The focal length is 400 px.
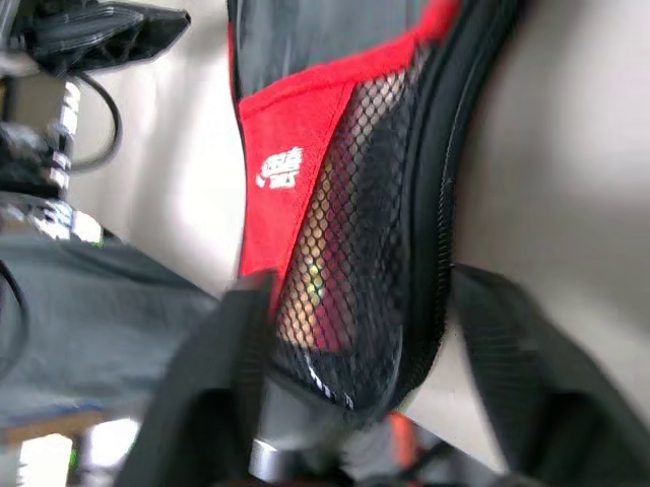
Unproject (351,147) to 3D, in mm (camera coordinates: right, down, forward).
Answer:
(10, -30, 126)

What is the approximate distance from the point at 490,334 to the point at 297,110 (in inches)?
4.27

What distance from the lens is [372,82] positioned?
0.395 feet

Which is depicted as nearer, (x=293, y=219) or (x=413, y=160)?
(x=413, y=160)

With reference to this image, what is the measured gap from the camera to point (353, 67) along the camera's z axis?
0.419ft

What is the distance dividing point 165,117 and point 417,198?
0.930ft

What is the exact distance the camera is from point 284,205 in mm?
152

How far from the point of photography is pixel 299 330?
0.137 meters

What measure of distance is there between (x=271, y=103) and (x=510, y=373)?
0.442 ft

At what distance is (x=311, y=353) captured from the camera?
0.131 meters

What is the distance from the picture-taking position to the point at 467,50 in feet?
0.327

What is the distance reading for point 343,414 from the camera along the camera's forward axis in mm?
118

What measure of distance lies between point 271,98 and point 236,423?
5.23 inches

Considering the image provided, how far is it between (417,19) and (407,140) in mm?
39

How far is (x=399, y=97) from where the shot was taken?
0.352ft

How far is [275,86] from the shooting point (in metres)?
0.162

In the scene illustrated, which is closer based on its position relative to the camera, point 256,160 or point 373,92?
point 373,92

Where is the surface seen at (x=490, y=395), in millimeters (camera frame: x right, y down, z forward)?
(34, 31, 80)

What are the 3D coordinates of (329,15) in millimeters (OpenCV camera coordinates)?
(3, -86, 150)

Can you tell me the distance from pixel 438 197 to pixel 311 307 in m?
0.058
